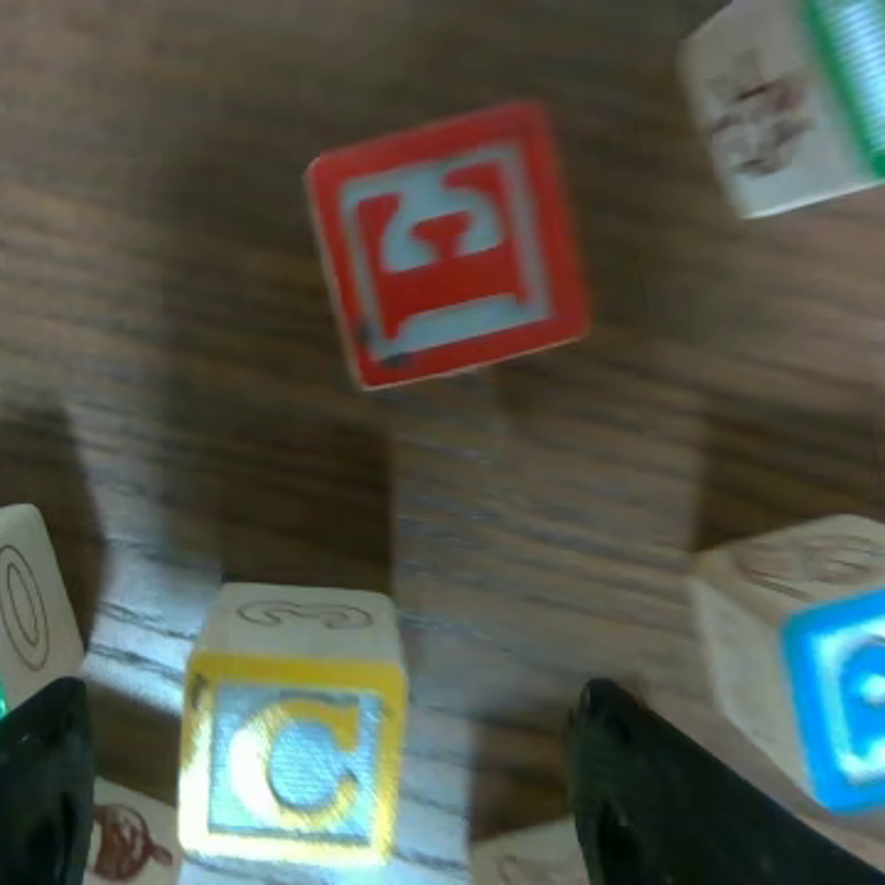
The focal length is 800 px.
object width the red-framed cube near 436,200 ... 3.1 cm
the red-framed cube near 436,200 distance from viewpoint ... 9.9 cm
